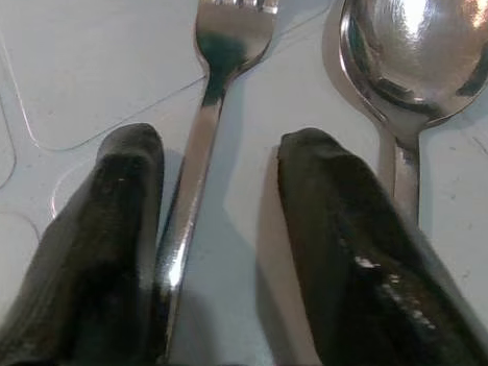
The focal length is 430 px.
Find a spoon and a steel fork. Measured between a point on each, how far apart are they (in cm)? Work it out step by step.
Spoon: pixel (418, 1), depth ≈ 11.1 cm
Steel fork: pixel (220, 65), depth ≈ 12.1 cm
Offset in the image plane ≈ 5.4 cm
Depth offset = 12.1 − 11.1 = 1.0 cm
Distance = √(offset in the image plane² + depth offset²) = √(5.4² + 1.0²) = 5.5 cm
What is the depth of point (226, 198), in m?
0.105
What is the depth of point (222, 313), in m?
0.091
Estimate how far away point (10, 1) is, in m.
0.144
